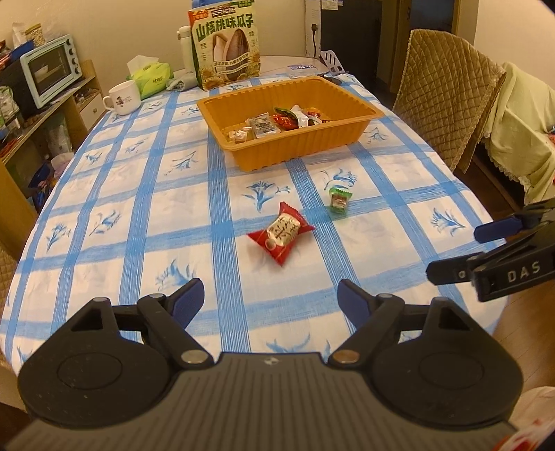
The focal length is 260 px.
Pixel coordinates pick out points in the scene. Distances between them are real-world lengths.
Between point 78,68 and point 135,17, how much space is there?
1.414 feet

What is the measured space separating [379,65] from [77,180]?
3160 mm

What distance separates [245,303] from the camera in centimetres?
25.0

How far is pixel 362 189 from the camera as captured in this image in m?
0.349

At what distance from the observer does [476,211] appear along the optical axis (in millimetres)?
309

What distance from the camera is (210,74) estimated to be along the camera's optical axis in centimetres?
61.9

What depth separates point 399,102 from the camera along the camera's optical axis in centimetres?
91.8

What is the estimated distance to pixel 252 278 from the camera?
0.268 m

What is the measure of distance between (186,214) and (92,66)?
4.706 feet

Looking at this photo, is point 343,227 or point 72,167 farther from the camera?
point 72,167

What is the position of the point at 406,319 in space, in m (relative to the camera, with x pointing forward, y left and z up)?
(0.082, -0.050, -0.037)

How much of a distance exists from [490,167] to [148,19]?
2494 millimetres

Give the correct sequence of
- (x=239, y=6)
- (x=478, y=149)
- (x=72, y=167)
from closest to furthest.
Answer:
1. (x=72, y=167)
2. (x=239, y=6)
3. (x=478, y=149)

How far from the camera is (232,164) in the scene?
40.0cm

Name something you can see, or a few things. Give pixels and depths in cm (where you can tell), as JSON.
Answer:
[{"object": "small green candy", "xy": [339, 200], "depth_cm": 31.8}, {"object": "green tissue pack", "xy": [153, 76], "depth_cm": 66.1}, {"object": "red snack packet", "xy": [282, 233], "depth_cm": 27.5}, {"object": "large sunflower-seed bag", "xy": [225, 43], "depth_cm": 57.6}, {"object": "orange tray", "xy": [295, 149], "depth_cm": 38.1}, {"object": "toaster oven", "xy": [49, 75]}]

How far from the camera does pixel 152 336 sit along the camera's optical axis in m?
0.072

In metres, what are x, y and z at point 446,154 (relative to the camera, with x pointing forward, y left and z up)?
(0.759, -0.635, 0.234)

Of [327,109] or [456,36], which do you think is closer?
[327,109]
